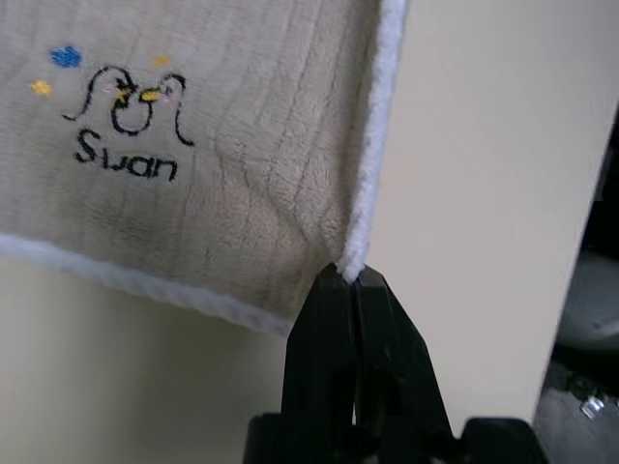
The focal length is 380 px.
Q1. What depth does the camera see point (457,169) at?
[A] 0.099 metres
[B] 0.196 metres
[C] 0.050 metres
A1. B

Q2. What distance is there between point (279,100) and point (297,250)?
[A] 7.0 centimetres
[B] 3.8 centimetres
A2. A

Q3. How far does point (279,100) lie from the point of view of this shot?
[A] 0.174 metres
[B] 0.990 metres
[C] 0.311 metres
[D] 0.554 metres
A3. A

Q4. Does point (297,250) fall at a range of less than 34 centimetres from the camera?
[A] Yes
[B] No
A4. A

